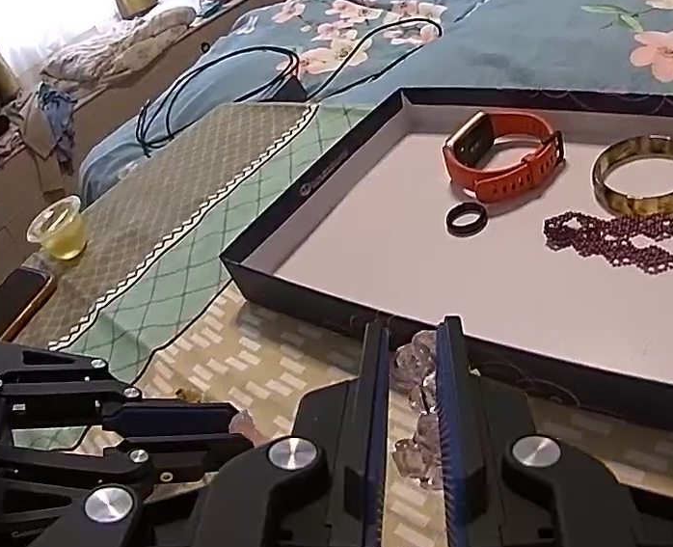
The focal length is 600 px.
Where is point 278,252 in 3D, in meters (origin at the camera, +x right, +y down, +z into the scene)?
(-0.034, -0.012, 0.348)

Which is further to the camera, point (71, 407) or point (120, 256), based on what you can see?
point (120, 256)

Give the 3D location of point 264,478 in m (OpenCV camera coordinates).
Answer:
(-0.010, 0.029, 0.079)

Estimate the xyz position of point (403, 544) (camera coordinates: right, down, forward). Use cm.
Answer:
(2.1, 9.8, 19.8)

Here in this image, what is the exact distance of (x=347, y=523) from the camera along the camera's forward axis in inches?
2.92

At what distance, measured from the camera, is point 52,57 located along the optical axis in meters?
2.179

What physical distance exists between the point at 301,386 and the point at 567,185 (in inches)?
6.96

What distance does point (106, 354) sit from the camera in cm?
34.9

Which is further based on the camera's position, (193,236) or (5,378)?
(193,236)

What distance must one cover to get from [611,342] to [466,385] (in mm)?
154

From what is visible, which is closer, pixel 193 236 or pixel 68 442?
pixel 68 442

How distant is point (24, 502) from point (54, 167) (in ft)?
6.898

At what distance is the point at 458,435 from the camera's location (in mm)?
86

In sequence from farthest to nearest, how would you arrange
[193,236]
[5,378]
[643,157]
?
[193,236], [643,157], [5,378]

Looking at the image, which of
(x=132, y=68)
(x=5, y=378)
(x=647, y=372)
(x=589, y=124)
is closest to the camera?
(x=647, y=372)

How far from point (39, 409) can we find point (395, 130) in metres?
0.293

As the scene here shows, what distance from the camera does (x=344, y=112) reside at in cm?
47.3

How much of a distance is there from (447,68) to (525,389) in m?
0.465

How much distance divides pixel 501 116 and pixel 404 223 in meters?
0.093

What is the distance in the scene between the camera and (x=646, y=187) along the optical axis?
0.277 meters

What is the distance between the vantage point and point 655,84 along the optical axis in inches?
17.81

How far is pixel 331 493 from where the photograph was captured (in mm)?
80

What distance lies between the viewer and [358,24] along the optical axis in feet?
3.275
